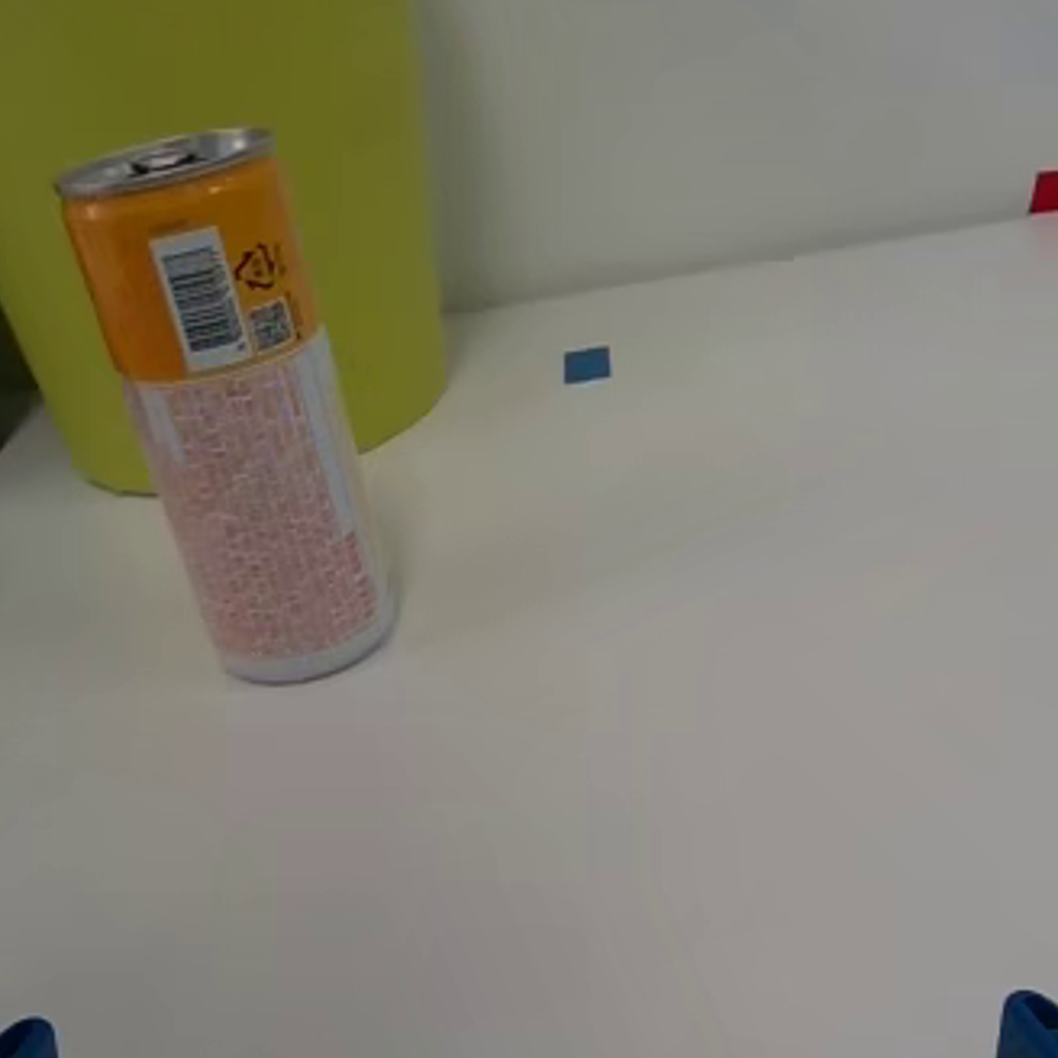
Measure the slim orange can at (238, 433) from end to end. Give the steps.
Physical span ≈ 13.9 cm
Edges: (157, 140), (306, 677)
Span in pixels = √((306 - 157)² + (677 - 140)²) = 557 px
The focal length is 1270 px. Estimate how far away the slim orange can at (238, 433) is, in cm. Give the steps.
Depth = focal length × physical span / span in pixels = 1270 × 13.9 / 557 = 31.7 cm
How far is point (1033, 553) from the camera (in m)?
0.34
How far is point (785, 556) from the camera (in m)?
0.36
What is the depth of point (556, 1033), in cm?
22.7
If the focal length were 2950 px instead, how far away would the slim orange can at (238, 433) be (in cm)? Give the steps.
Depth = focal length × physical span / span in pixels = 2950 × 13.9 / 557 = 73.6 cm
